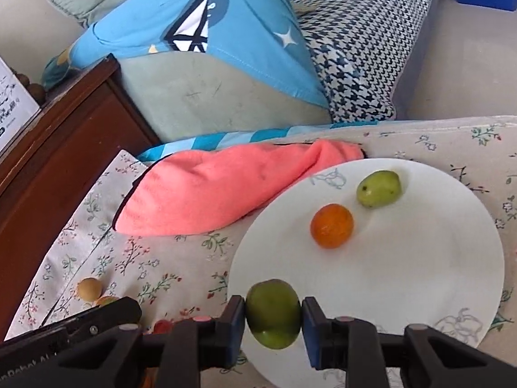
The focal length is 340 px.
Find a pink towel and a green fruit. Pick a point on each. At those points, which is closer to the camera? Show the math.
Pink towel: pixel (194, 191), depth ≈ 35.0 cm
Green fruit: pixel (379, 189), depth ≈ 24.6 cm
Compare the depths: 24.6 < 35.0
Closer to the camera: green fruit
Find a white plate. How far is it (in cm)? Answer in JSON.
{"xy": [422, 258], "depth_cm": 22.0}
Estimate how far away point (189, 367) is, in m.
0.069
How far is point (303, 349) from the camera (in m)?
0.211
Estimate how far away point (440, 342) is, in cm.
7.7
